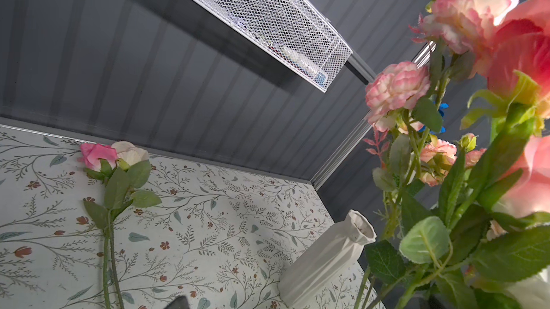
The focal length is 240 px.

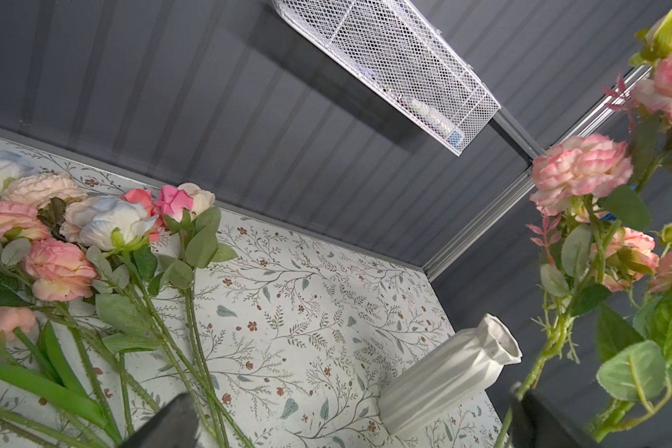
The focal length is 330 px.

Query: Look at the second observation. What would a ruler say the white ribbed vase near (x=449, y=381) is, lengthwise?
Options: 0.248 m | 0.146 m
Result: 0.248 m
